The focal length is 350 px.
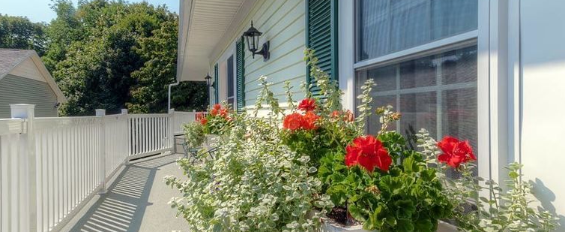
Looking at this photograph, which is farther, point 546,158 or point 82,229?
point 82,229

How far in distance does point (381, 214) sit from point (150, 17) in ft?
91.8

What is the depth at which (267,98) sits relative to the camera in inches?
78.1

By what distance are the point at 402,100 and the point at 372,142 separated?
0.63m

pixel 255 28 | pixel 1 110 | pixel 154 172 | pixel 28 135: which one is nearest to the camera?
pixel 28 135

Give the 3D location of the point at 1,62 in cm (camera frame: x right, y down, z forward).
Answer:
(-1161, -220, 1444)

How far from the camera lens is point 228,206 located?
4.26ft

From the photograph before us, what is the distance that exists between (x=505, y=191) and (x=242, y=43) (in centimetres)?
465

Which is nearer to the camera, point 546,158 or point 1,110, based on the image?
point 546,158

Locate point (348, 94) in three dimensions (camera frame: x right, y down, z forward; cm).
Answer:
(42, -13, 226)

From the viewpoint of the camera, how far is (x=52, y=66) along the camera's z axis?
30.1 meters

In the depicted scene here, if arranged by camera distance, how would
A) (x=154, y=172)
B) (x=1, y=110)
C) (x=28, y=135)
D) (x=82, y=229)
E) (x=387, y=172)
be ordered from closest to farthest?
(x=387, y=172)
(x=28, y=135)
(x=82, y=229)
(x=154, y=172)
(x=1, y=110)

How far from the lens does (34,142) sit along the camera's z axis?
2.41 metres

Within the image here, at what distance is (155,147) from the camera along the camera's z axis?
28.2ft

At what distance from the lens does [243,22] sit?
18.1 feet

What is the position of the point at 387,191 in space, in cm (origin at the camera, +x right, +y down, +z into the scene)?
(35, 25, 117)

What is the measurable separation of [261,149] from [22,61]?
17541 mm

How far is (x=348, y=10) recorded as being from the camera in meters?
2.22

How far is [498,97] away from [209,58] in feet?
32.0

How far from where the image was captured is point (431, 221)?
1.15m

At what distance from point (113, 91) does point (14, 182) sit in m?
23.6

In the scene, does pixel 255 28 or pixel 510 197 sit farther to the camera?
pixel 255 28

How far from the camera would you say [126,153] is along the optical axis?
6.80 m
